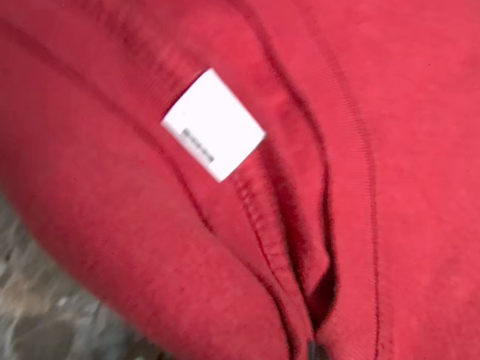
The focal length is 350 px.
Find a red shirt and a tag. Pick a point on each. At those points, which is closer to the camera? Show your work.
Red shirt: at (420, 75), depth ≈ 13.6 cm
Tag: at (213, 125), depth ≈ 10.2 cm
Depths: 10.2 < 13.6
Answer: tag
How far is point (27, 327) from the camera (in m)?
0.099
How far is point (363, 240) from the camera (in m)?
0.117
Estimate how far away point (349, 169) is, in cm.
11.6
